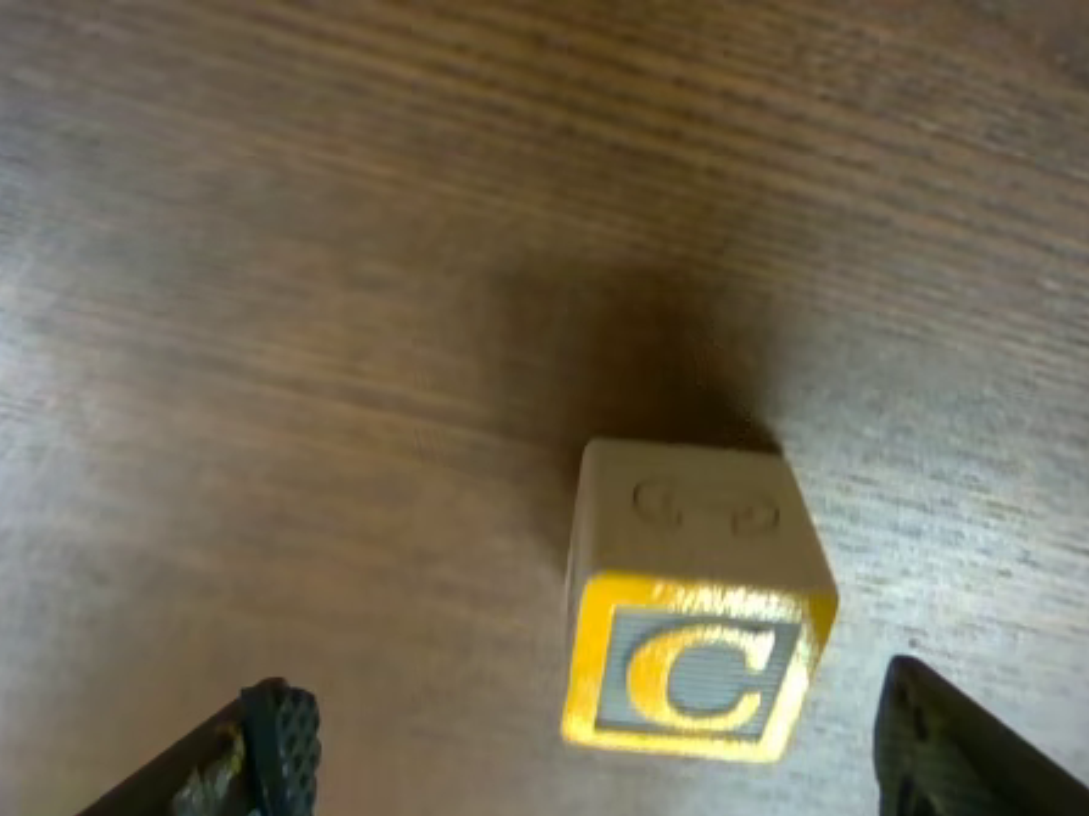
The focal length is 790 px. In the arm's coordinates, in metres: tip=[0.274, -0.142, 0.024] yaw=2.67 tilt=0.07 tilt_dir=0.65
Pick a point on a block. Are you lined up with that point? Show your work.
Block: at (700, 580)
Spot straight below the gripper: (564, 686)
Gap right in the image ≈ 0.015 m
Gap up in the image ≈ 0.017 m
Image right, in the arm's axes = (cos(yaw), sin(yaw)) = (cos(2.67), sin(2.67)) = (-0.891, 0.454)
Image up, in the arm's axes = (-sin(yaw), cos(yaw)) = (-0.454, -0.891)
Move = gap right · image right + gap up · image up = 0.015 · (-0.891, 0.454) + 0.017 · (-0.454, -0.891) = (-0.021, -0.008) m
Target = tip + move = (0.274, -0.142) + (-0.021, -0.008) = (0.253, -0.150) m
Length of the move = √((-0.021)² + (-0.008)²) = 0.022 m
Lined up (within 0.02 m)? 0.022 ≥ 0.02, so no
